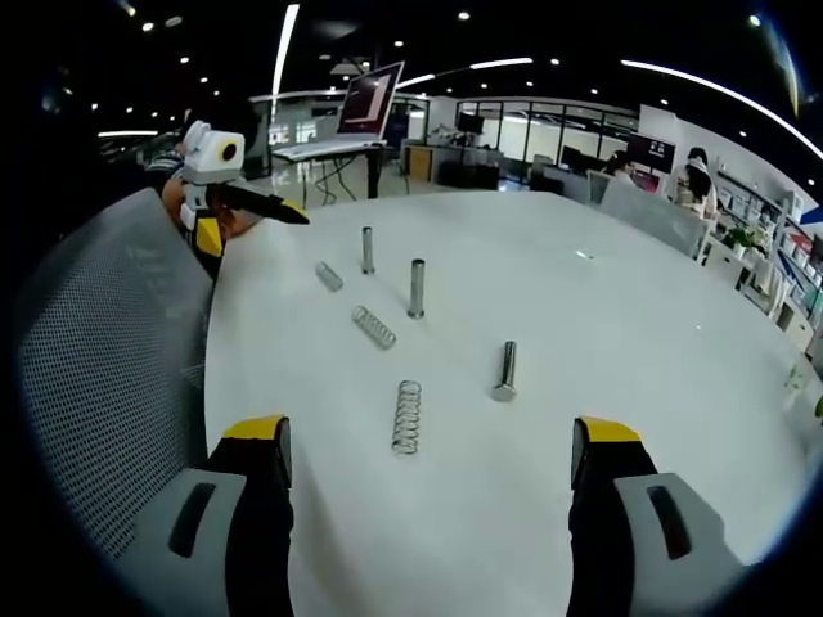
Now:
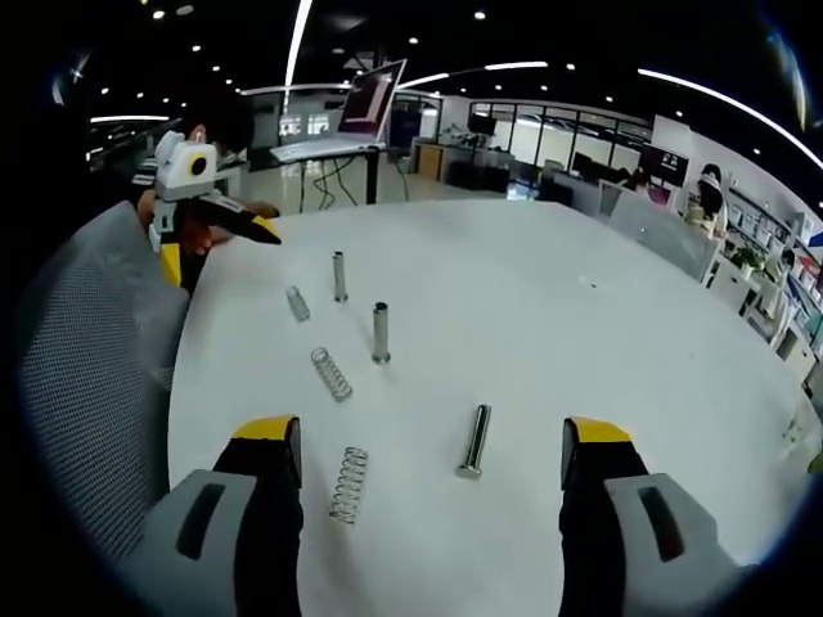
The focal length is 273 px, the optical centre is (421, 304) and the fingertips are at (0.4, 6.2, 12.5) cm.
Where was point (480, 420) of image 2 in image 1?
[509, 352]
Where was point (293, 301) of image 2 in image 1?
[324, 274]
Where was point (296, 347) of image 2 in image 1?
[332, 313]
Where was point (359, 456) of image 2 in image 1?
[414, 388]
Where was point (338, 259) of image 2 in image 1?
[367, 233]
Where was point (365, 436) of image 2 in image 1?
[413, 373]
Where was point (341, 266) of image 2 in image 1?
[370, 240]
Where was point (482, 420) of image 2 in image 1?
[510, 352]
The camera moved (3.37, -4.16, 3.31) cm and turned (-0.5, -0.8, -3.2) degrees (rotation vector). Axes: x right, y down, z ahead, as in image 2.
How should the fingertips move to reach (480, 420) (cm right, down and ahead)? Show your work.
Match in image 1: (509, 352)
Lens distortion: too large to triangulate
Depth ≈ 18.5 cm
Right of the camera ≈ 4.4 cm
Down from the camera ≈ 8.6 cm
From the fingertips = (right, down, depth) - fingertips = (4.4, 8.6, 18.5) - (0.4, 6.2, 12.5) = (4.0, 2.4, 6.0) cm
Is that point where the fingertips would close? no
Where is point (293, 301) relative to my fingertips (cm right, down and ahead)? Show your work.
Match in image 1: (324, 274)
Lens distortion: too large to triangulate
Depth ≈ 28.5 cm
Right of the camera ≈ -14.5 cm
Down from the camera ≈ -0.3 cm
From the fingertips = (right, down, depth) - fingertips = (-14.5, -0.3, 28.5) - (0.4, 6.2, 12.5) = (-14.9, -6.5, 16.0) cm
Is that point where the fingertips would close? no
